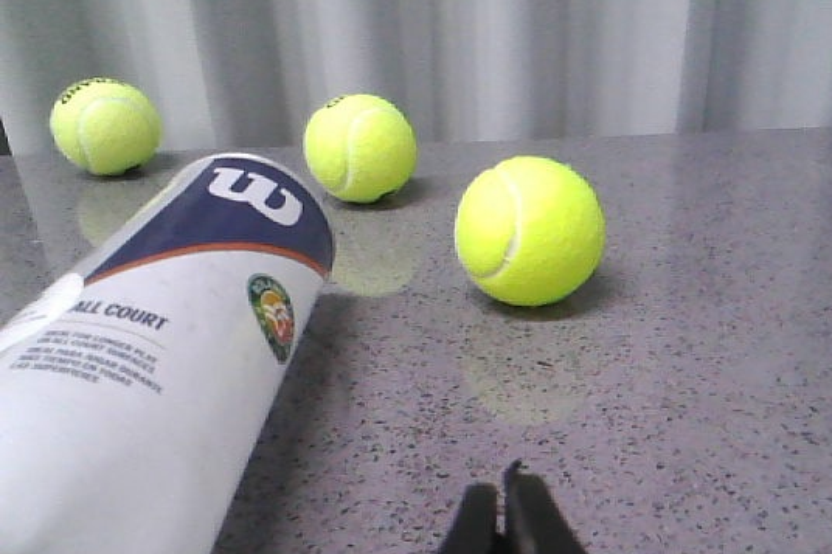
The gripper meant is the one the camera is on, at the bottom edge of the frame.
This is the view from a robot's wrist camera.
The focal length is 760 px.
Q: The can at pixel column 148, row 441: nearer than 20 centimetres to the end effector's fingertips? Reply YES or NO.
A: YES
